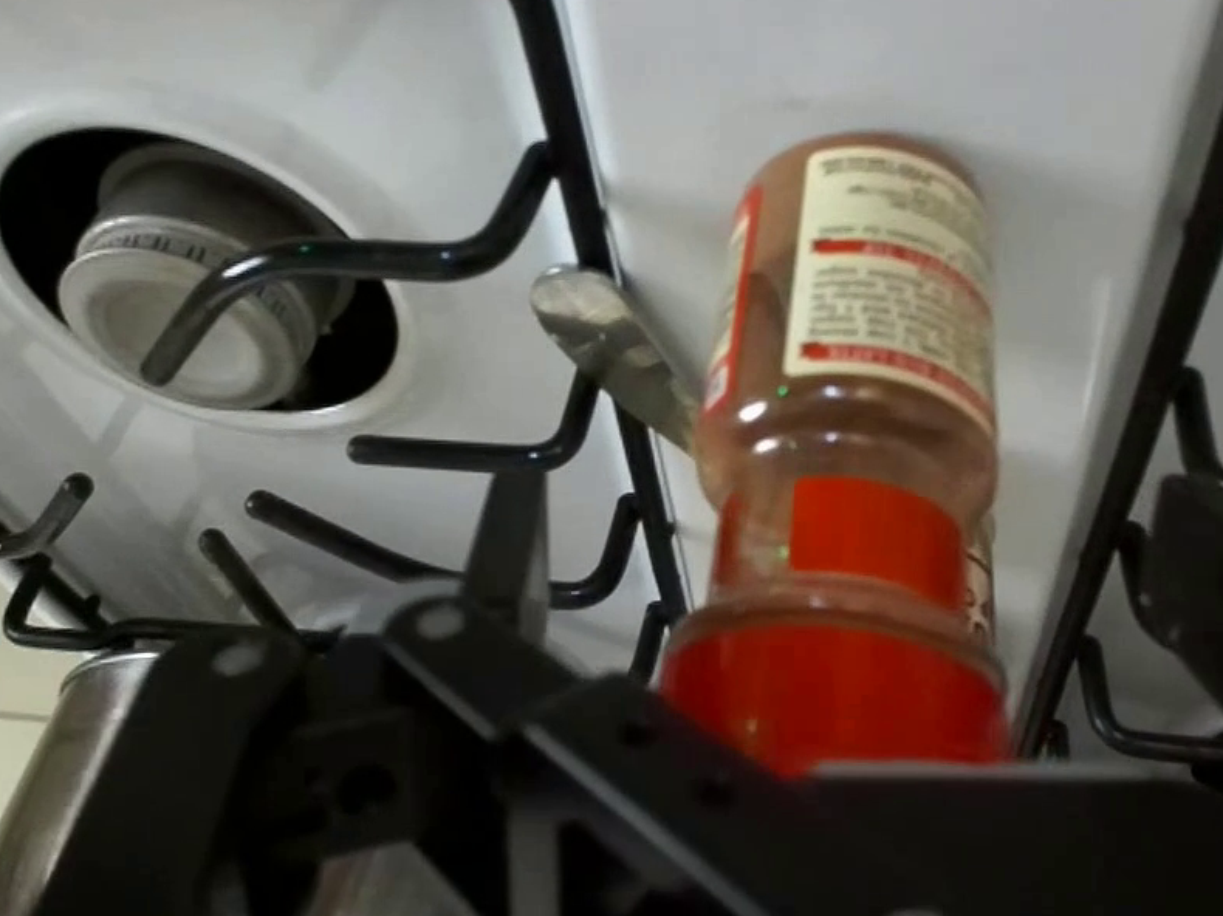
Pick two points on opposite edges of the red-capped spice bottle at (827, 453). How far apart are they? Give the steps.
Real size: about 4.2 cm
Endpoints: (695, 458), (995, 447)
Size in the image = sqrt((995 - 695)^2 + (458 - 447)^2) = 300 px
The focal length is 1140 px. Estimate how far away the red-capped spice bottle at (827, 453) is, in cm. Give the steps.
Distance = focal length * real size / size in the image = 1140 * 4.2 / 300 = 16.0 cm
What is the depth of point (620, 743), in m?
0.09
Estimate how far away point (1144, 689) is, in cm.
32.1
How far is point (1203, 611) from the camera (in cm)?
14.3
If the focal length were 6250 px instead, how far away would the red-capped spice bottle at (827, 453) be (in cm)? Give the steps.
Distance = focal length * real size / size in the image = 6250 * 4.2 / 300 = 87.5 cm
